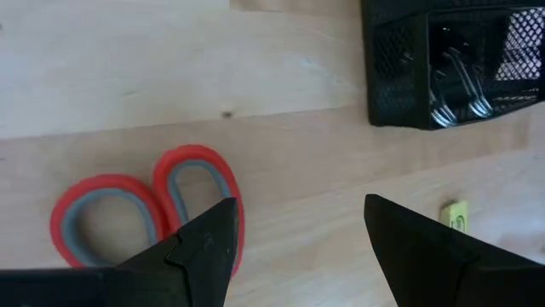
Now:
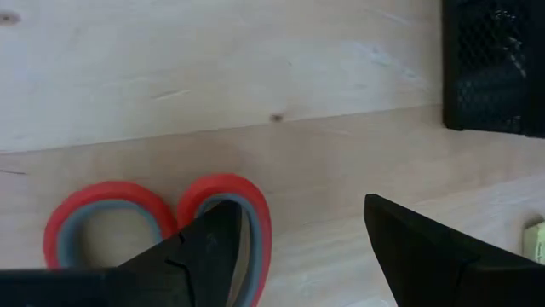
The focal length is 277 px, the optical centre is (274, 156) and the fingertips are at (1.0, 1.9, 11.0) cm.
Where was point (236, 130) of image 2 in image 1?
[193, 124]
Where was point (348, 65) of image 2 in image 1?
[287, 72]
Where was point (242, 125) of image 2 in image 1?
[198, 120]
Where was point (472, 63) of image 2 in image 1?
[384, 72]
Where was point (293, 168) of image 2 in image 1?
[243, 157]
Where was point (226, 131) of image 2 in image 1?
[185, 125]
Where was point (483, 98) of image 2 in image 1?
[398, 100]
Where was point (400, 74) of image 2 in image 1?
[330, 80]
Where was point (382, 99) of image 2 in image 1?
[316, 100]
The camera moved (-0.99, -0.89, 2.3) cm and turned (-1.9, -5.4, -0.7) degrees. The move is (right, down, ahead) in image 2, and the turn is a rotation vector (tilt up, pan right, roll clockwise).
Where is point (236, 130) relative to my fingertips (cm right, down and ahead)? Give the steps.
Match in image 1: (193, 124)
Lens distortion: small
Without the rotation = (193, 124) rotated by (1.9, 5.4, 0.7) degrees = (221, 115)
Parallax in x = 221 - 236 = -15 px
Pixels from centre = 221 - 274 = -53 px
Depth = (focal length * move right - pixels from centre * move ahead) / parallax = (277 * (-0.99) - (-53) * 2.3) / (-15) = (-274.23 - (-121.9)) / (-15) = -152.33 / (-15) = 10.2 cm
Right of the camera = (x - centre x) * depth / focal length = (236 - 274) * 10.2 / 277 = -1.4 cm
Down from the camera = (y - centre y) * depth / focal length = (130 - 156) * 10.2 / 277 = -1.0 cm
From the fingertips = (right, down, depth) - fingertips = (-1.4, -1.0, 10.2) - (1.0, 1.9, 11.0) = (-2.4, -2.9, -0.8) cm
Between the fingers? no
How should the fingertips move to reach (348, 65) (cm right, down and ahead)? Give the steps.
Match in image 1: (287, 72)
Lens distortion: small
Without the rotation = (287, 72) rotated by (1.9, 5.4, 0.7) degrees = (315, 61)
Parallax in x = 315 - 348 = -33 px
Pixels from centre = 315 - 274 = 41 px
Depth = (focal length * move right - pixels from centre * move ahead) / parallax = (277 * (-0.99) - 41 * 2.3) / (-33) = (-274.23 - 94.3) / (-33) = -368.53 / (-33) = 11.2 cm
Right of the camera = (x - centre x) * depth / focal length = (348 - 274) * 11.2 / 277 = 3.0 cm
Down from the camera = (y - centre y) * depth / focal length = (65 - 156) * 11.2 / 277 = -3.7 cm
From the fingertips = (right, down, depth) - fingertips = (3.0, -3.7, 11.2) - (1.0, 1.9, 11.0) = (2.0, -5.6, 0.2) cm
Between the fingers? no
